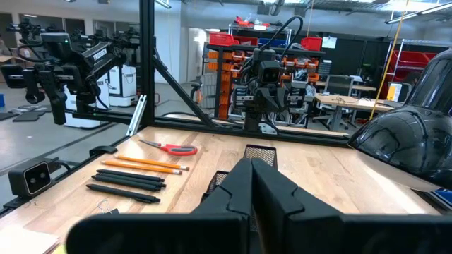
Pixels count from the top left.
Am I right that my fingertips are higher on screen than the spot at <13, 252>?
yes
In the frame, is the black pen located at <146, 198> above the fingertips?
no
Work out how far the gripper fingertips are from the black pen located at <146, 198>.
33.0 cm
